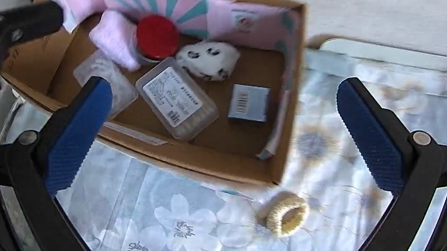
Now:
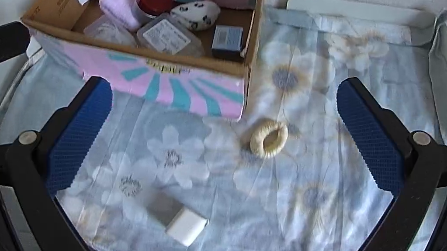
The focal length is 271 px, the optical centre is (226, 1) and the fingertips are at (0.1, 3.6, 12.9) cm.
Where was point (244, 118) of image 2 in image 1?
[262, 191]
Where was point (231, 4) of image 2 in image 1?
[254, 44]
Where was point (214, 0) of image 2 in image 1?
[232, 41]
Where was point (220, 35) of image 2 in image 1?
[240, 97]
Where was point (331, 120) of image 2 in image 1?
[356, 193]
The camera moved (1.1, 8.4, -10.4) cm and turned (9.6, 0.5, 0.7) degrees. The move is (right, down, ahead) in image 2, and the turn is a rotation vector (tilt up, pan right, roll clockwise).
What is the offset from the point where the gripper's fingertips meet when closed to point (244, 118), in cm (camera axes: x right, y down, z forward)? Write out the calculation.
Match in image 1: (262, 191)
Lens distortion: too large to triangulate
Depth by eye: about 30.2 cm
Right of the camera: about 2.2 cm
Down from the camera: about 14.0 cm
Offset = (right, down, depth) - fingertips = (2.2, 14.0, 30.2) - (0.1, 3.6, 12.9) = (2.1, 10.4, 17.3) cm
Is that point where the fingertips would close? no
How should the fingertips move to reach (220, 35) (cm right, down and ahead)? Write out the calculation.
Match in image 1: (240, 97)
Lens distortion: small
Without the rotation = (240, 97) rotated by (-9.6, -0.5, -0.7) degrees = (240, 152)
Disparity in y = 152 - 35 = 117 px
Pixels from centre = 152 - 1 = 151 px
Depth = (focal length * move down - pixels from centre * move ahead) / disparity = (271 * 8.4 - 151 * (-10.4)) / 117 = (2276.4 - (-1570.4)) / 117 = 3846.8 / 117 = 32.9 cm
Right of the camera = (x - centre x) * depth / focal length = (220 - 226) * 32.9 / 271 = -0.7 cm
Down from the camera = (y - centre y) * depth / focal length = (35 - 1) * 32.9 / 271 = 4.1 cm
Offset = (right, down, depth) - fingertips = (-0.7, 4.1, 32.9) - (0.1, 3.6, 12.9) = (-0.8, 0.5, 20.0) cm
Is that point where the fingertips would close? no
